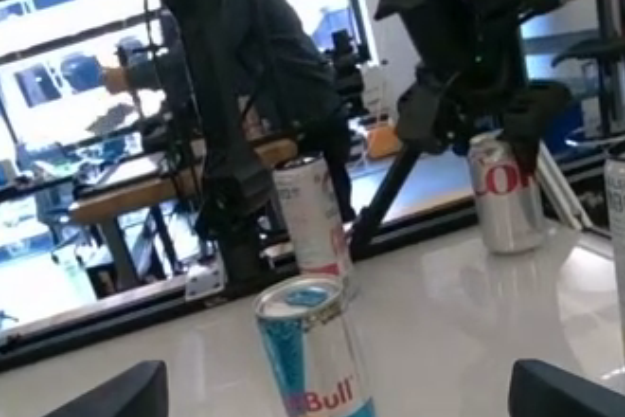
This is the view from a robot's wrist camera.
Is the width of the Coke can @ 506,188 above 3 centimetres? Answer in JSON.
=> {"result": true}
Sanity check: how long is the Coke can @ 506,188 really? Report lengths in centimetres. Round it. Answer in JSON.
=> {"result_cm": 13}
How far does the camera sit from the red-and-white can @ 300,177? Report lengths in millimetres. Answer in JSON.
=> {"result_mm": 622}
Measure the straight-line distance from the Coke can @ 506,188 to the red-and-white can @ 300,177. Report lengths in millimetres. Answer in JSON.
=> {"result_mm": 218}
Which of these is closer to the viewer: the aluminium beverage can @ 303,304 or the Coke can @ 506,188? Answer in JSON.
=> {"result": "aluminium beverage can"}
